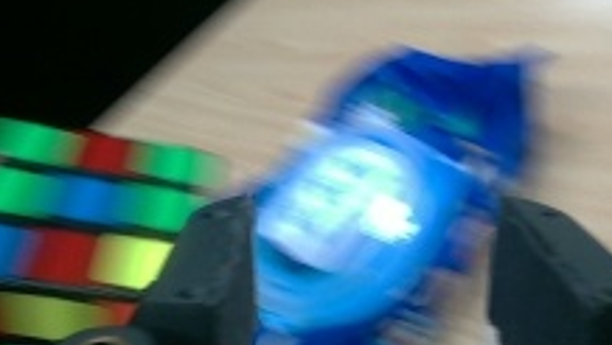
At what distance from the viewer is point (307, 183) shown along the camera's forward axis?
28.8 cm

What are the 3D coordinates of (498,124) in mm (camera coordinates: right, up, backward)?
(88, 22, -278)

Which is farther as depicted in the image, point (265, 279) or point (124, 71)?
point (124, 71)

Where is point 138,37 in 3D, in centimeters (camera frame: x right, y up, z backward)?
(-30.5, 24.6, -114.3)

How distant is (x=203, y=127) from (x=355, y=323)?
26.5 cm

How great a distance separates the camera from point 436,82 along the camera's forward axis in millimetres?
319

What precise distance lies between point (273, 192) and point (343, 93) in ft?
0.238

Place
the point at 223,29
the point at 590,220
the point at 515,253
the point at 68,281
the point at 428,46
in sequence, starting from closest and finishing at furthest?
the point at 515,253
the point at 68,281
the point at 590,220
the point at 428,46
the point at 223,29

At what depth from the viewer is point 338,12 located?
49.4cm

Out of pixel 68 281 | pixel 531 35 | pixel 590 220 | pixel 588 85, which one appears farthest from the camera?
pixel 531 35

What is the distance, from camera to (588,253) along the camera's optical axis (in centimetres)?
7.6

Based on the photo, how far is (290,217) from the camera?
0.276m

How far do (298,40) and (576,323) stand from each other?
43.4 centimetres

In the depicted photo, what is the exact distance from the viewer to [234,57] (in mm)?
518

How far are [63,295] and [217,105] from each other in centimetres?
32.0

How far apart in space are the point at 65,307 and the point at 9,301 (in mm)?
14

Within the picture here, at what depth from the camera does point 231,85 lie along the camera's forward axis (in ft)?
1.574

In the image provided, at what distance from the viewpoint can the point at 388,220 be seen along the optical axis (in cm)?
25.8

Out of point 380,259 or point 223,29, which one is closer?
point 380,259

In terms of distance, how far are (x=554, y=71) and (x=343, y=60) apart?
0.504 ft

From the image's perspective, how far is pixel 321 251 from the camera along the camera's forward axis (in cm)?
26.0

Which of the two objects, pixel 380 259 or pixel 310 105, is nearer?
pixel 380 259

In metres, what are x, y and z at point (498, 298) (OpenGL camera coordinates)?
(0.030, -0.020, -0.094)
